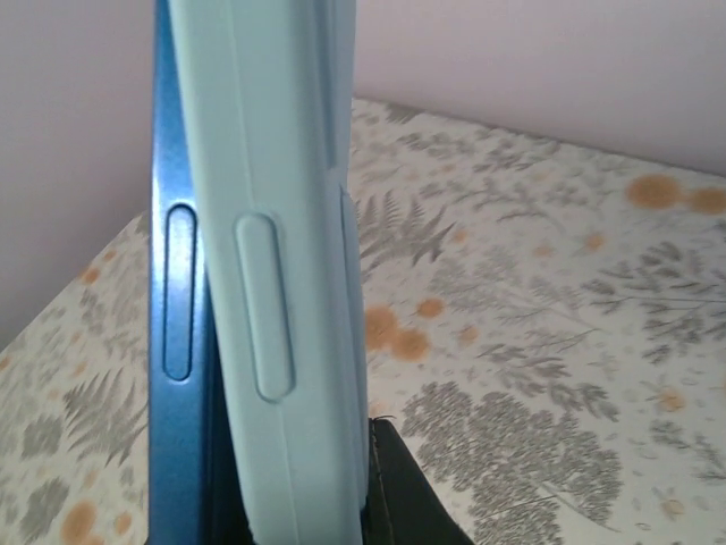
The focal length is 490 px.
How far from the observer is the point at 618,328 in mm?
370

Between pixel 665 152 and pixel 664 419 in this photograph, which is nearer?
pixel 664 419

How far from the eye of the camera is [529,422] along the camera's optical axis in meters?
0.354

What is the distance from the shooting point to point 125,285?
638 millimetres

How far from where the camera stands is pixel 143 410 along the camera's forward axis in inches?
19.62

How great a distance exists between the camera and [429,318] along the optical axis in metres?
0.435

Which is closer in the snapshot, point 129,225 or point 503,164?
point 503,164

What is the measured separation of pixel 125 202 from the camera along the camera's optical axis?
2.504ft

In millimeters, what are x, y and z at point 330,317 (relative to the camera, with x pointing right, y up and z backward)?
(-3, -4, -43)

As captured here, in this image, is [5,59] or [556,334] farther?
[5,59]

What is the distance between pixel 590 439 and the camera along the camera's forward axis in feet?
1.096

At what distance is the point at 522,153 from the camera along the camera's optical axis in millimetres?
504

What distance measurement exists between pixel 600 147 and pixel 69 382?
643 mm

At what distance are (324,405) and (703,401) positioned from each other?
1.194 ft

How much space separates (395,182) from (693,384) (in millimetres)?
336

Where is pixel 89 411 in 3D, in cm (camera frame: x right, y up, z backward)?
(-30.9, -15.7, -52.8)

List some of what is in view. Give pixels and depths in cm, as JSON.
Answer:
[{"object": "phone case", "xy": [276, 285], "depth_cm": 4.2}]

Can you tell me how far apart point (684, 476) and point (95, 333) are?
0.618 meters
